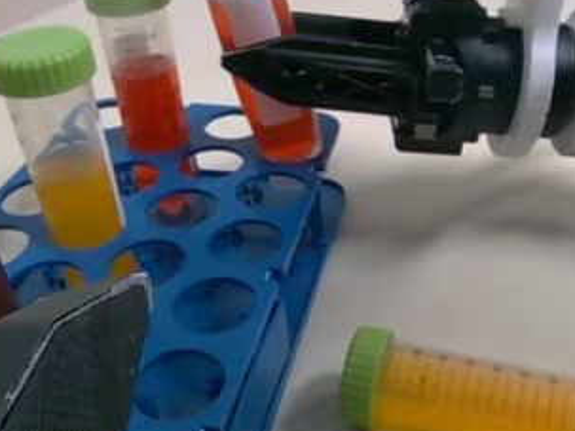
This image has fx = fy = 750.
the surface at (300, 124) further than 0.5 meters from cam Nope.
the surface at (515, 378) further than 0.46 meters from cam Nope.
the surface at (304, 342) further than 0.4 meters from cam Nope.
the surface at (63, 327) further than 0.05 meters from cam Yep.
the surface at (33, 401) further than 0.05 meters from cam Yep.
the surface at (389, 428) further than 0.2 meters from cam Yep.
